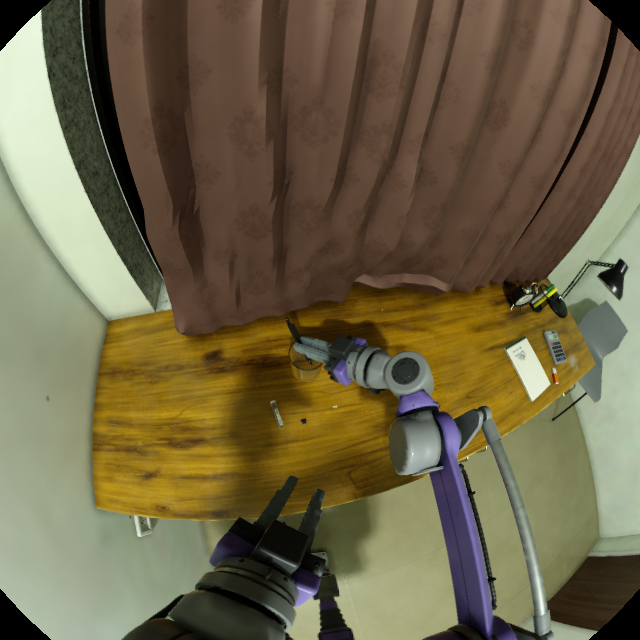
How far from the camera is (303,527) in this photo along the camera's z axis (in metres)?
0.180

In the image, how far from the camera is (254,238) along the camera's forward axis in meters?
0.451

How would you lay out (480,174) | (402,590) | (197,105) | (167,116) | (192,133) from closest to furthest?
(167,116), (197,105), (192,133), (480,174), (402,590)

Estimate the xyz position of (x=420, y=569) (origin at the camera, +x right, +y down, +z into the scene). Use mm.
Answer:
(535, 1329, 787)

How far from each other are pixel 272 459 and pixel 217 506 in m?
0.172

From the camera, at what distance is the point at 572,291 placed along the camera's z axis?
52.68 inches

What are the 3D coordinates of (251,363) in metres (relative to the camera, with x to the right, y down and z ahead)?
(-0.170, 0.108, 0.604)

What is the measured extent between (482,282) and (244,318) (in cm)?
81.4

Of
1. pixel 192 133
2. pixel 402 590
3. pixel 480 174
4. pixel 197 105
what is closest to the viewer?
pixel 197 105

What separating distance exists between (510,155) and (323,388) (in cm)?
69.5

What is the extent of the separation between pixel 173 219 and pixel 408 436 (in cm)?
46.9

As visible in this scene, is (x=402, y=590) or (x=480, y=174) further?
(x=402, y=590)

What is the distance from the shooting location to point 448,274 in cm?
67.5

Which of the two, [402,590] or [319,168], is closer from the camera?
[319,168]

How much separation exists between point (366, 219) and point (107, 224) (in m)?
0.582

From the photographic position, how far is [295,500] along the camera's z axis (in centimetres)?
43.7

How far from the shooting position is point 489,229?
569mm

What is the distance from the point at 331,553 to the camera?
86.0cm

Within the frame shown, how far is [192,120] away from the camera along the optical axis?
0.846ft

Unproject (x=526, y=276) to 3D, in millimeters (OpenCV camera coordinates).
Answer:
(895, -189, 822)

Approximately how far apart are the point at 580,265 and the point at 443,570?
210.0 cm

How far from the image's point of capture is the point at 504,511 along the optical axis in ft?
3.060

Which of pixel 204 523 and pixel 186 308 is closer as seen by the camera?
pixel 186 308
